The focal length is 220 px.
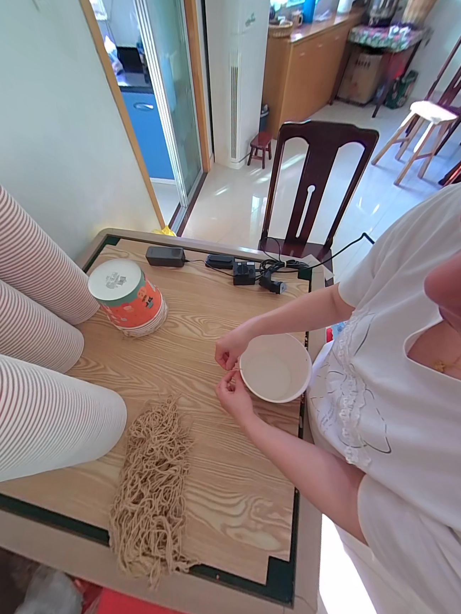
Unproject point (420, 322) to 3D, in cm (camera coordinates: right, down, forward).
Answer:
(21.4, 1.7, 24.4)

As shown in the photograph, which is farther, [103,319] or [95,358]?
[103,319]

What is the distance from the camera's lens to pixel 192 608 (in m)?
0.419

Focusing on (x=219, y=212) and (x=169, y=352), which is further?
(x=219, y=212)

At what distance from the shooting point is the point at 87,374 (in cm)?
61.6

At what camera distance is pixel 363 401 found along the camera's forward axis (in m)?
0.288

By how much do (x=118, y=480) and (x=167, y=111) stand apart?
7.663 feet

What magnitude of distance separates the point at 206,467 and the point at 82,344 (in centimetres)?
49.1

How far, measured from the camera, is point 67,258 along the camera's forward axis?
0.605 meters

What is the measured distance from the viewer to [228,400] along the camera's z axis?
0.460 m

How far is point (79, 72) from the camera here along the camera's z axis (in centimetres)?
95.1

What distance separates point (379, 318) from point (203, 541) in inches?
22.17

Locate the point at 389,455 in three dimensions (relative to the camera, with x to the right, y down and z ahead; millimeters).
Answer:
(169, 158, 230)

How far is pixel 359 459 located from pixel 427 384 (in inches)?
5.06

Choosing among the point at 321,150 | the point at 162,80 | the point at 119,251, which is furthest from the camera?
the point at 162,80

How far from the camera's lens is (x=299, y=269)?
2.552 ft

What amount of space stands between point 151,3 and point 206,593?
2832 millimetres

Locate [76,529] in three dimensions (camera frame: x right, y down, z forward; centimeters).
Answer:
(-33.1, 47.7, 46.5)

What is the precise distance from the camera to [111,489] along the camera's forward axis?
494mm

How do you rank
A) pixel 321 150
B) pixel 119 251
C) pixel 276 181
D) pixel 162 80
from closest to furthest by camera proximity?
pixel 119 251 < pixel 321 150 < pixel 276 181 < pixel 162 80

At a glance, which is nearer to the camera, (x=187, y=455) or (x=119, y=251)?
(x=187, y=455)

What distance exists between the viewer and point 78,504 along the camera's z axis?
48.3 cm

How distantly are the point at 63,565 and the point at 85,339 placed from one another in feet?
1.639
